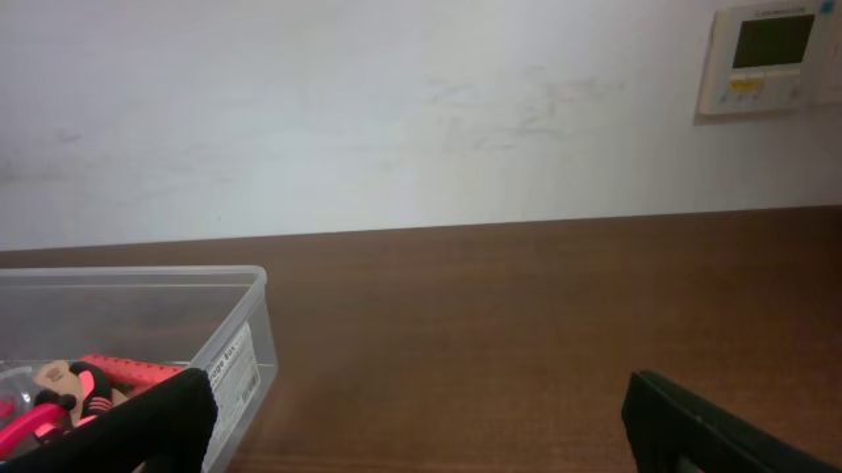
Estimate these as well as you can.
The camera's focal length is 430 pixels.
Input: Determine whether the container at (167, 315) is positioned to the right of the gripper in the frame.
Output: no
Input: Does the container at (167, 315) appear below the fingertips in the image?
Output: no
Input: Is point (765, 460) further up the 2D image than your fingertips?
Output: no
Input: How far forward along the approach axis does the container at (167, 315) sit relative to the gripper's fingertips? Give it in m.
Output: roughly 0.236 metres
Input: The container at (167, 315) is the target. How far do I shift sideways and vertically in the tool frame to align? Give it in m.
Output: left 0.221 metres / down 0.149 metres
